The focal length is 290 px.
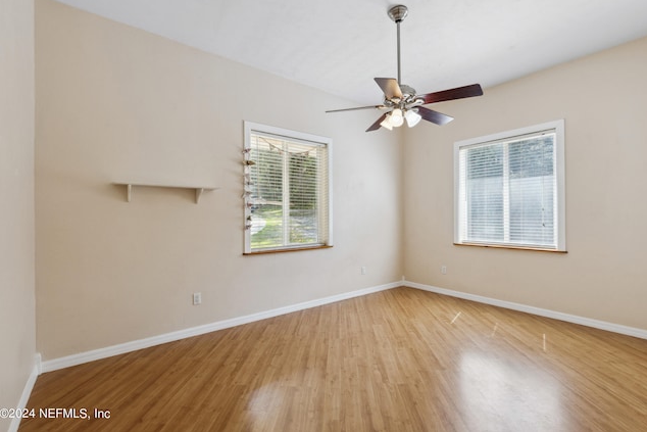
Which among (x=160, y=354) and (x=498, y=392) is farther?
(x=160, y=354)

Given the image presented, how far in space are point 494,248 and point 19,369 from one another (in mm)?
4978

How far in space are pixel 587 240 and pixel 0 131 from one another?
5.16m

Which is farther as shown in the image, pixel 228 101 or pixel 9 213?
pixel 228 101

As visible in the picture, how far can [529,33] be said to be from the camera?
115 inches

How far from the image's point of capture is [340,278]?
4.48 meters

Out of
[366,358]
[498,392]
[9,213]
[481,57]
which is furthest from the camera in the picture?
[481,57]

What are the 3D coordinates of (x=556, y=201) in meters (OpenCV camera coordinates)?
(2.89, -0.18, 3.61)

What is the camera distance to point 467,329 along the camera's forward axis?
10.8 ft

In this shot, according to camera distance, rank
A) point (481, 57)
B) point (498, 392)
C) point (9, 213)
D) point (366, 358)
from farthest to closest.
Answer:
1. point (481, 57)
2. point (366, 358)
3. point (498, 392)
4. point (9, 213)

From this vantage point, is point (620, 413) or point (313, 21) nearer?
point (620, 413)

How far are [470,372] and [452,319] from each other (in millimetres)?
1316

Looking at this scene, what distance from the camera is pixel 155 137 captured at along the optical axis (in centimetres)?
294

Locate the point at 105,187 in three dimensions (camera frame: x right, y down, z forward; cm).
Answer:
(-200, -26, 269)

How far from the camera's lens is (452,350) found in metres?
2.77

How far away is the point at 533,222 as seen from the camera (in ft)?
12.7

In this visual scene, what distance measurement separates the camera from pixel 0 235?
61.1 inches

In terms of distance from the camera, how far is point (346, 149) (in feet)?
15.1

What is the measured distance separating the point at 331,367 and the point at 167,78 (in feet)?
10.6

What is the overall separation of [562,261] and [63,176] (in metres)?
5.33

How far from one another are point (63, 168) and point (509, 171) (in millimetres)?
5101

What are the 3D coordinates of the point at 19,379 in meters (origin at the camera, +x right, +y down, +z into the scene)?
(-1.96, 1.05, 1.89)

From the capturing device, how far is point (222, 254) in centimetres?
336
